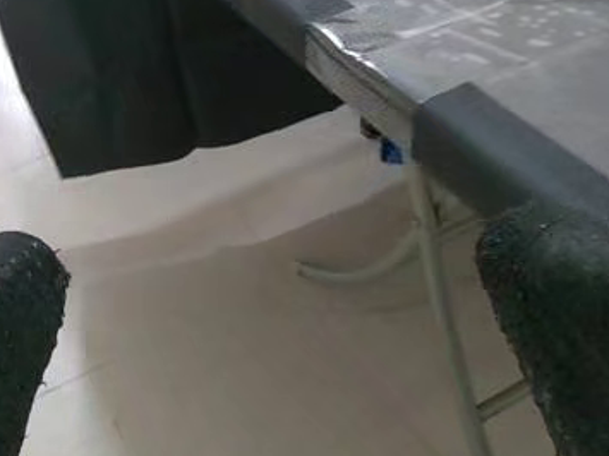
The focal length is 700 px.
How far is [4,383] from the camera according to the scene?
0.249 ft

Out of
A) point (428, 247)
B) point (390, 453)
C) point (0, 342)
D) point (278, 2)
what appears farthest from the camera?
point (390, 453)

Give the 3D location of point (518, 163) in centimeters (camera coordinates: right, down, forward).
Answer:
(5.3, -1.6, 17.7)

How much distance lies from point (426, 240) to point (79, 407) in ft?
1.87

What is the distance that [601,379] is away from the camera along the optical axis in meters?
0.08

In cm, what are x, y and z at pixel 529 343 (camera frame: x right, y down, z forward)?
(2.8, 1.5, 9.1)

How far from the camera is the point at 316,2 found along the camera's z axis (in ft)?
0.80

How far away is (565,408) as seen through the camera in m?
0.09

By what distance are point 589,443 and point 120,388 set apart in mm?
947

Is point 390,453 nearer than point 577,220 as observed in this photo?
No

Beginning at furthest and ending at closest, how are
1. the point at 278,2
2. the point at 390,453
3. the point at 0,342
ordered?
the point at 390,453, the point at 278,2, the point at 0,342

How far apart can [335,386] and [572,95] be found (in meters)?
0.78

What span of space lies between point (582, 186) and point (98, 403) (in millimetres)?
892

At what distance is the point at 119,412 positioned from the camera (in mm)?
934

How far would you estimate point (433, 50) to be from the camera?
0.705 feet

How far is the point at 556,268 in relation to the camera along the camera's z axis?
85 mm

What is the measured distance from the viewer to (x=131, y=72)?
85.1cm

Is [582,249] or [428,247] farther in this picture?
[428,247]

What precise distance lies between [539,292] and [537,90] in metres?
0.12

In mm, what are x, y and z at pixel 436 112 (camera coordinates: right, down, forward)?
(36, -32, 193)

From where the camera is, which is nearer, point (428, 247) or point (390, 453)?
point (428, 247)

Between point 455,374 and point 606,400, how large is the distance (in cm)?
65.6

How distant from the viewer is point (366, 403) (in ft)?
3.01
